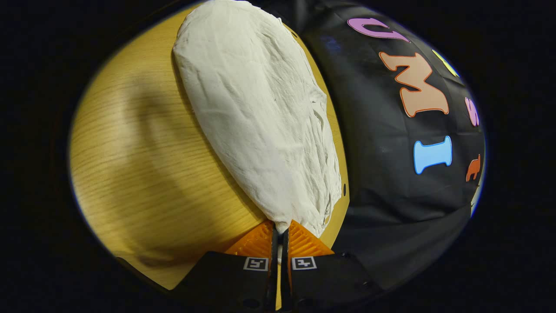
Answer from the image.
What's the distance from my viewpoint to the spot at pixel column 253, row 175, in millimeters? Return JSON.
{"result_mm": 110}
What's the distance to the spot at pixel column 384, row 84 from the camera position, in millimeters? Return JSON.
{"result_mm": 428}
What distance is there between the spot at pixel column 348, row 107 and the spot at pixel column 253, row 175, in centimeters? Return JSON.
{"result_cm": 70.0}
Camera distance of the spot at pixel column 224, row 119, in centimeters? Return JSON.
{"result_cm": 9.2}
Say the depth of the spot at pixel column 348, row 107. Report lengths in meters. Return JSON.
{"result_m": 0.605}
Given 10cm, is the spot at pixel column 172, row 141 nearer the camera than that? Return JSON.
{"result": true}
